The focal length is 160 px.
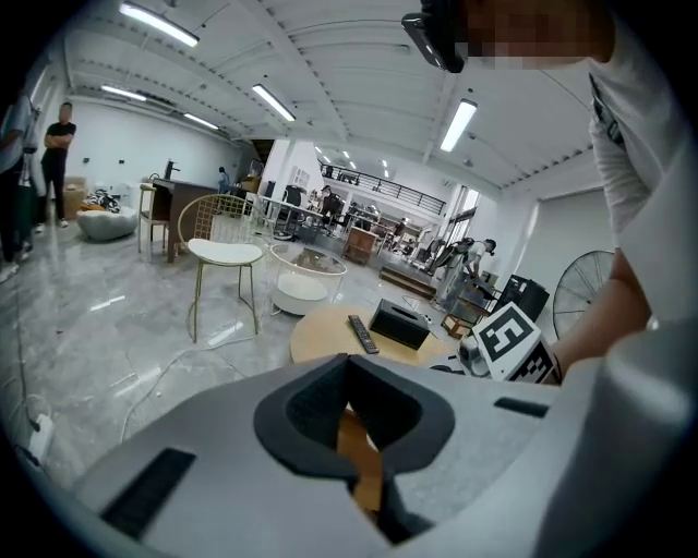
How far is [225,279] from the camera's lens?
4.308 ft

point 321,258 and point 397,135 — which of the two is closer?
point 321,258

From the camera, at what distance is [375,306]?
196.6 centimetres

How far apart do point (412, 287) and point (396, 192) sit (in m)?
5.376

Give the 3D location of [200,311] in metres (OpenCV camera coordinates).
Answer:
(-0.972, 0.236, 0.868)

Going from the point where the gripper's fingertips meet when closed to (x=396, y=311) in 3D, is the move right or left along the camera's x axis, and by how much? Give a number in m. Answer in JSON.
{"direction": "right", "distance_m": 0.188}

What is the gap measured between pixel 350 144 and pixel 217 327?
4495mm

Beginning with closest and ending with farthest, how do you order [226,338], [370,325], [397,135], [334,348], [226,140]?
[334,348] < [370,325] < [226,338] < [397,135] < [226,140]

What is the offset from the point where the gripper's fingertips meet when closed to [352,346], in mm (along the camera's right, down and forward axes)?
(9, 165, 377)

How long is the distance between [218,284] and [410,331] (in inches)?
58.22

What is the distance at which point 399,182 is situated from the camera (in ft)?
21.928

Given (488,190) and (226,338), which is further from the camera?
(488,190)

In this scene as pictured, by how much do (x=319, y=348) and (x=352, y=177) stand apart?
8.094 m

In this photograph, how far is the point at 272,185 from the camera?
4.435 m

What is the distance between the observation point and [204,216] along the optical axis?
1281mm

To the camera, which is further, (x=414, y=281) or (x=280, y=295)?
(x=414, y=281)

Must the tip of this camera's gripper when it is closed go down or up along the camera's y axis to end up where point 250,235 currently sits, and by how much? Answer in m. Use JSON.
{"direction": "up", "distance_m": 0.799}

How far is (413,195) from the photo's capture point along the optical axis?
6.673 meters

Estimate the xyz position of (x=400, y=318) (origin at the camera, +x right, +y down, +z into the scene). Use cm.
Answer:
(19.5, 15.8, 57.8)

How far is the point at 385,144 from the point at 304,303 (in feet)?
13.290

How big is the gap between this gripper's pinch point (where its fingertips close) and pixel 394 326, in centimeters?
52.1

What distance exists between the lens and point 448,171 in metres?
3.012

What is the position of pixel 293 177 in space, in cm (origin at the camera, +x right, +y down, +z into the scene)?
(-184.8, -342.3, 510.0)

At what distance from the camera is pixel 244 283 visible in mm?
1382

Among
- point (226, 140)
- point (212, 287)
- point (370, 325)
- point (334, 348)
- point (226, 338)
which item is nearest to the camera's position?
point (334, 348)

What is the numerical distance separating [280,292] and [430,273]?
16.238ft

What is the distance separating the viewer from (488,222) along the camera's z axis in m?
3.291
